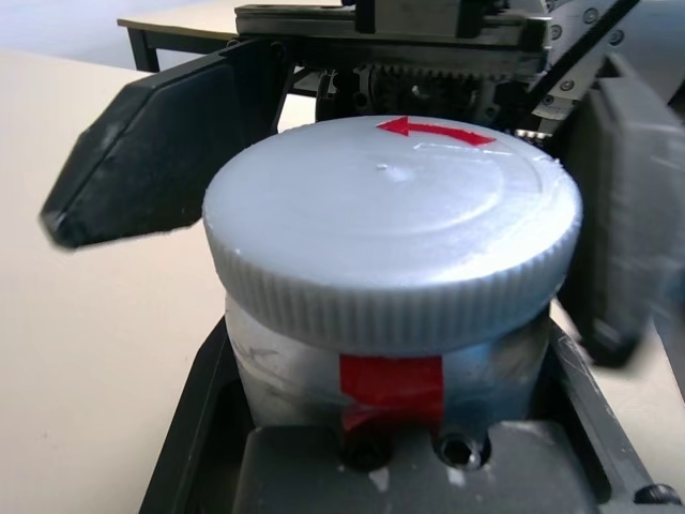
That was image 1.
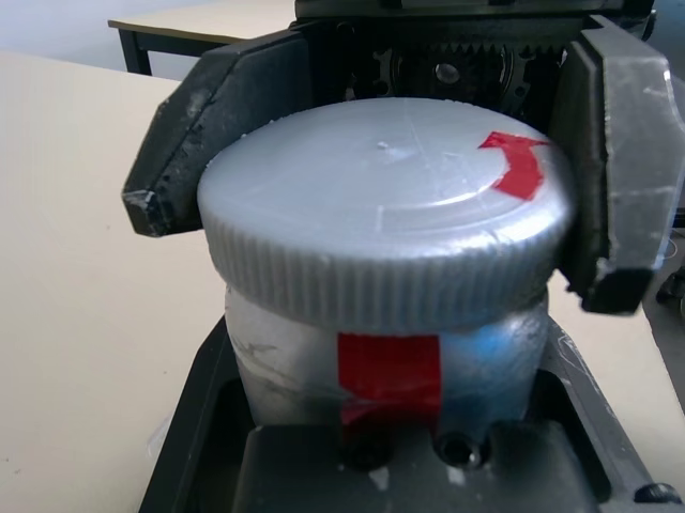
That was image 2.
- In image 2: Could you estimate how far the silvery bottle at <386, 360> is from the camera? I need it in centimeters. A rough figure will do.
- 6 cm
